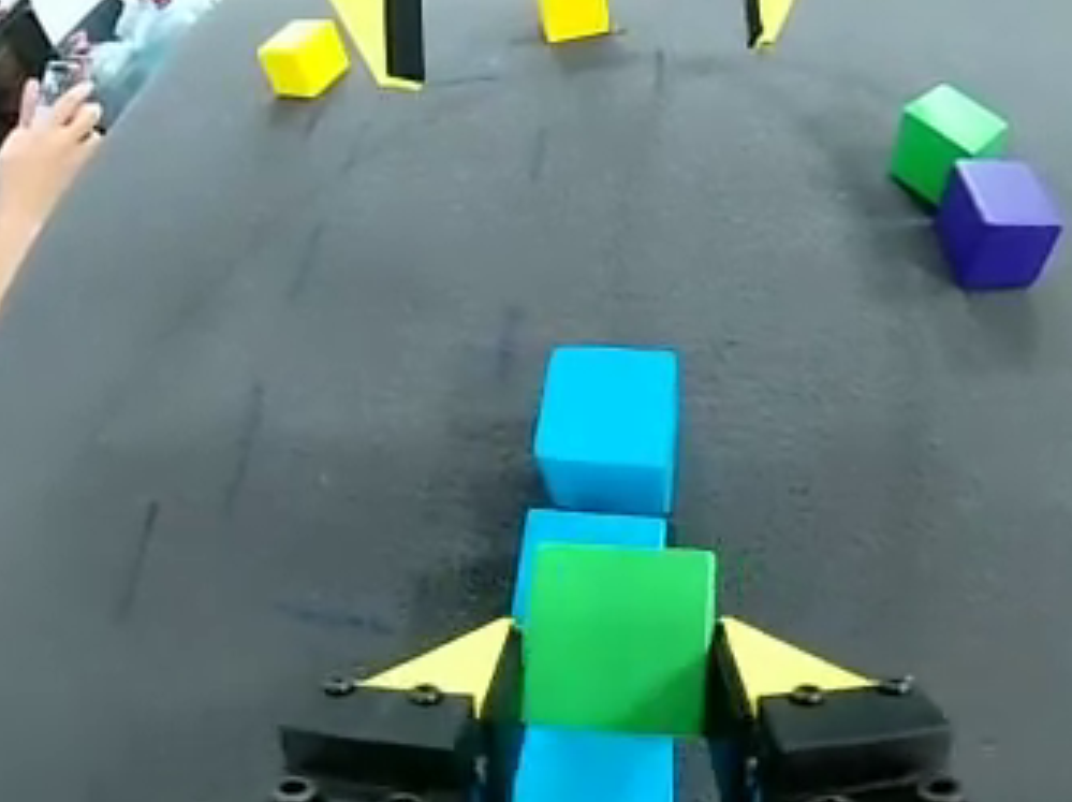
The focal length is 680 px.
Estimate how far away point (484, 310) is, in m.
0.213
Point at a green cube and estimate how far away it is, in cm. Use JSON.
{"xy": [622, 613], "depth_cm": 10.2}
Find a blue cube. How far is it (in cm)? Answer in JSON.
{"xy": [606, 404], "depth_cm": 15.7}
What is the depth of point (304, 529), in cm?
17.7
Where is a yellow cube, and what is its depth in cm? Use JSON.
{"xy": [307, 53], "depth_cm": 28.2}
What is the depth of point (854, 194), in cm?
22.8
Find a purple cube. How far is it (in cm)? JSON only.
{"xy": [1002, 220], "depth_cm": 17.6}
